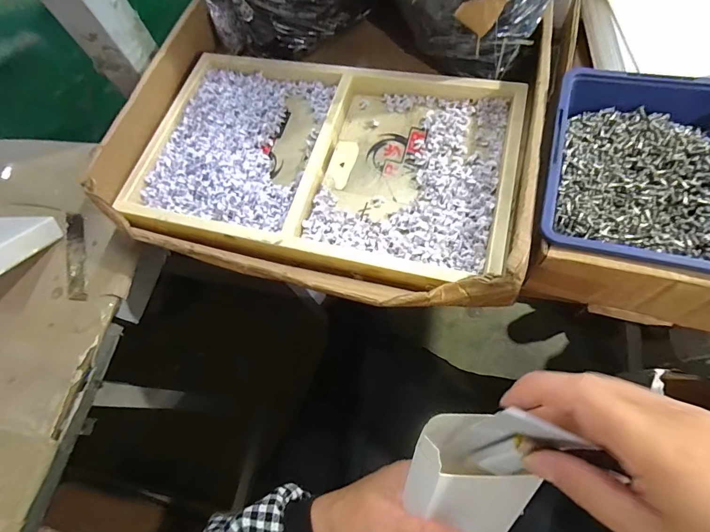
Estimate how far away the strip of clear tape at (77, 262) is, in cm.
34.4
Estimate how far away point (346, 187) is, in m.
0.302
